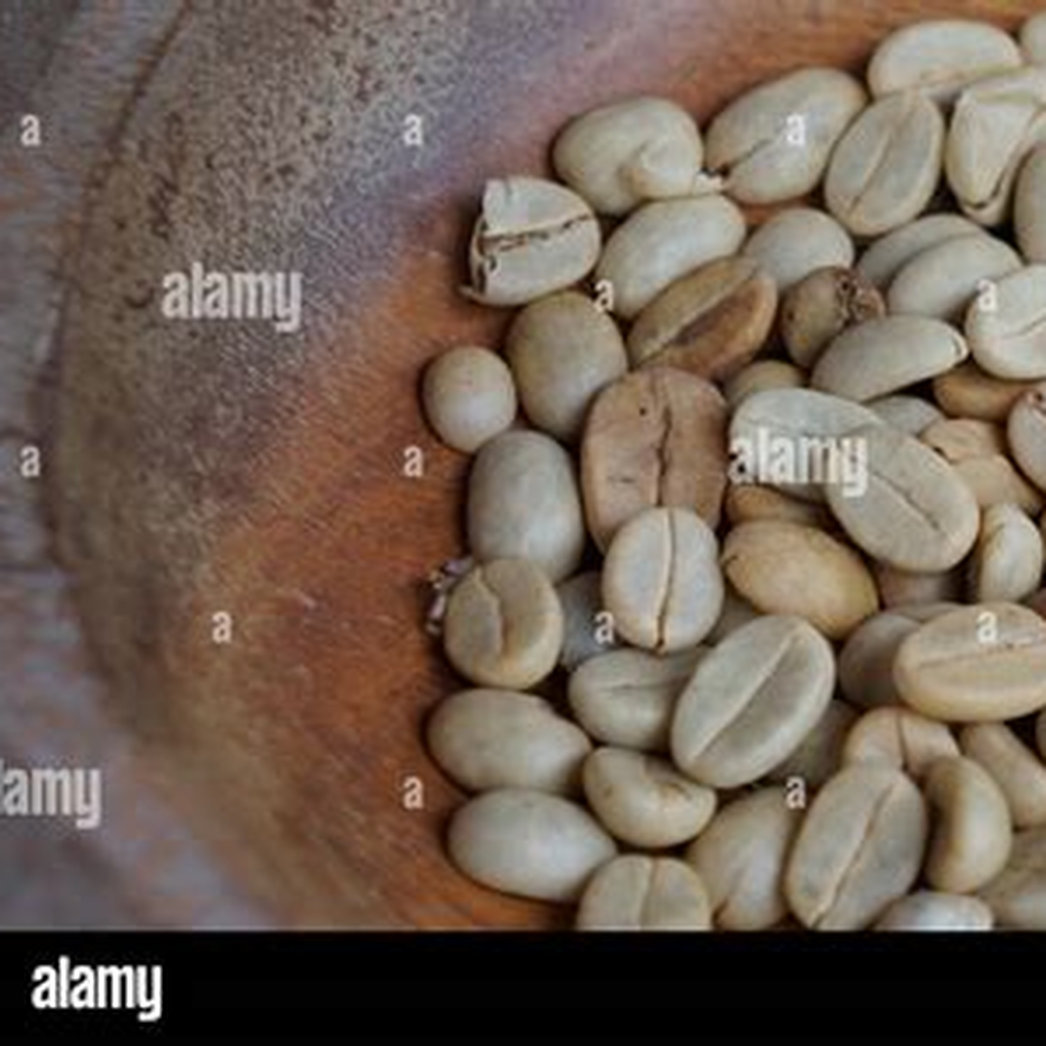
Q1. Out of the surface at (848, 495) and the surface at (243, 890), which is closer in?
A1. The surface at (243, 890)

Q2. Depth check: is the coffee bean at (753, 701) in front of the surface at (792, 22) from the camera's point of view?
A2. Yes

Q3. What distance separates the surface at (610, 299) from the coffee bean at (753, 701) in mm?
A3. 36 millimeters

